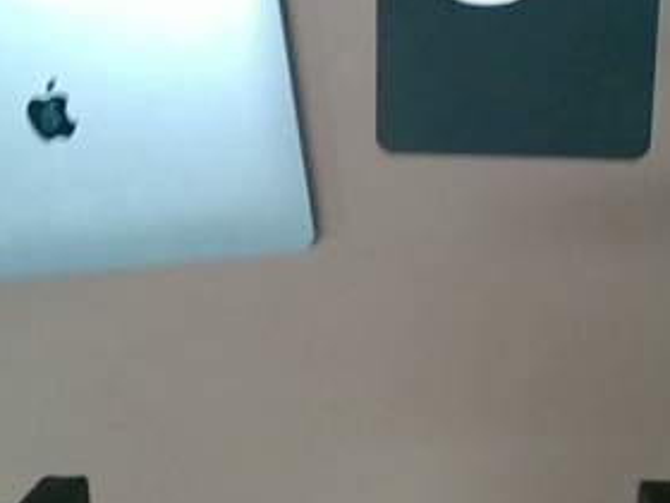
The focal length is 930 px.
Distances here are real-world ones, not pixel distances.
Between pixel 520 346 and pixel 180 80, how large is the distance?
0.268 m

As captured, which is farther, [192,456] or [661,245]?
[192,456]

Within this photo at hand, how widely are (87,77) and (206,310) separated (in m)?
0.164

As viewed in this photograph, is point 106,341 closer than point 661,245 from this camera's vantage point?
No

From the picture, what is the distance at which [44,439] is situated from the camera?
2.174 ft

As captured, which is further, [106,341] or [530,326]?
[106,341]

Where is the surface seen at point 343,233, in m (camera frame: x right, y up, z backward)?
(0.006, 0.012, -0.585)

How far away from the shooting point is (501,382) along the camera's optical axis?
59.9cm

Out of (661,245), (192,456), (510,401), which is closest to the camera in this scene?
(661,245)

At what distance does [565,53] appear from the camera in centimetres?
53.0

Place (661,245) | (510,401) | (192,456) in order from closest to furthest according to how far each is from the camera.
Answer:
1. (661,245)
2. (510,401)
3. (192,456)

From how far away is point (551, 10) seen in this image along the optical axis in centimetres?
52.4

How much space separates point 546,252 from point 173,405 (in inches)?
10.55

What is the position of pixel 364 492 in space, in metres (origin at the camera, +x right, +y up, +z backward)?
(0.021, -0.160, -0.637)

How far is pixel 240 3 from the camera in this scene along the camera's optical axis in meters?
0.544

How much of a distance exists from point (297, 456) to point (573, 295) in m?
0.213

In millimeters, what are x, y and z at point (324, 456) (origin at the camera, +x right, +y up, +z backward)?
(-6, -135, -634)

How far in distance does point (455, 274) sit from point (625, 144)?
132 millimetres

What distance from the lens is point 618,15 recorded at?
20.41 inches

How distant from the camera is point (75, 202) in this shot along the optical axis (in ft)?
1.973

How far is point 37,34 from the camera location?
22.50 inches

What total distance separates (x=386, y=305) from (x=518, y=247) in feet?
0.300

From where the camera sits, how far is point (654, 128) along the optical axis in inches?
21.08
